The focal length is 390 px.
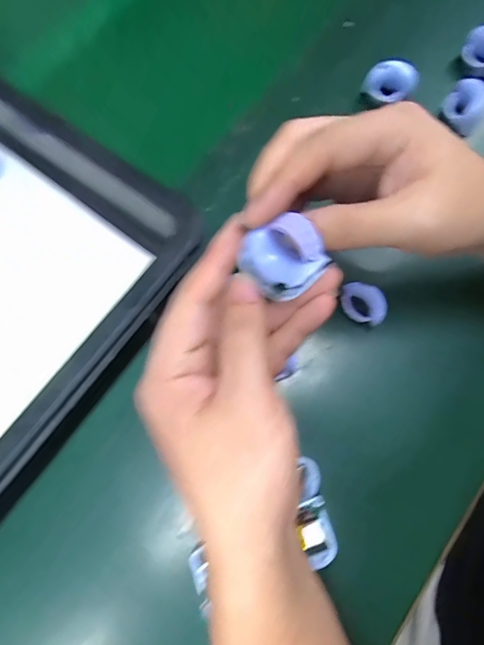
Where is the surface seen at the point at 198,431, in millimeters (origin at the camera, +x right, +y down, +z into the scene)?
(-19, 48, 173)

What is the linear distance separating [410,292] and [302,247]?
20.0 centimetres

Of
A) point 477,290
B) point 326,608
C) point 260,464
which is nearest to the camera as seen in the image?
point 260,464

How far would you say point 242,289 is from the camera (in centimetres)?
20.2

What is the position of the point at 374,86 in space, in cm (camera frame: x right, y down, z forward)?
(11.7, -20.9, 34.9)

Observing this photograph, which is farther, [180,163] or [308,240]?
[180,163]

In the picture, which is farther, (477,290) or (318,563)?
(477,290)

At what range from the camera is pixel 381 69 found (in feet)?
1.129

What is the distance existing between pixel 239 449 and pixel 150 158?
4.075 feet

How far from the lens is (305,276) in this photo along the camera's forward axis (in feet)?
0.649

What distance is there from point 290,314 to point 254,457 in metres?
0.080

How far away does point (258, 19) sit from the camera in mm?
1015

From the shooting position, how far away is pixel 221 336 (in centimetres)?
18.7

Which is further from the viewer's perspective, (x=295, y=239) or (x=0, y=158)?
(x=0, y=158)

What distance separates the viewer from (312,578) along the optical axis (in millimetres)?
212

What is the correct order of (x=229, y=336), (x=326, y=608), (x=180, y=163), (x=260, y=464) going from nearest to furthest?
1. (x=260, y=464)
2. (x=229, y=336)
3. (x=326, y=608)
4. (x=180, y=163)

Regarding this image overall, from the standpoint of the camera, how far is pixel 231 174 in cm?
35.7

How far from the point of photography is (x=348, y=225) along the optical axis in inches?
7.94

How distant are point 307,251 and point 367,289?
4.78 inches

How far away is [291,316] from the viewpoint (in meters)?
0.212

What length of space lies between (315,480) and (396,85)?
343 mm

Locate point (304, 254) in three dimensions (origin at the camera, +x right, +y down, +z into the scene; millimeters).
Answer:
(31, -33, 193)

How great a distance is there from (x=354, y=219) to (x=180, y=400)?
123 millimetres
